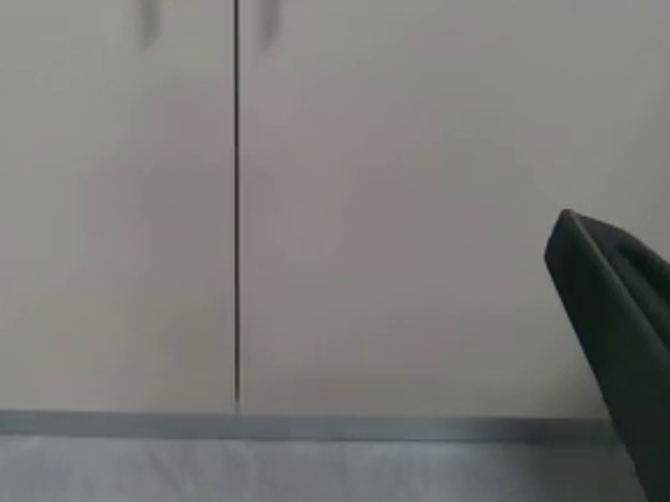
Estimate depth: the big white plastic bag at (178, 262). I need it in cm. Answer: Not found.
Give the depth of the cupboard doors at (236, 84) relative to the camera. I need it in cm. Answer: 53.0 cm.
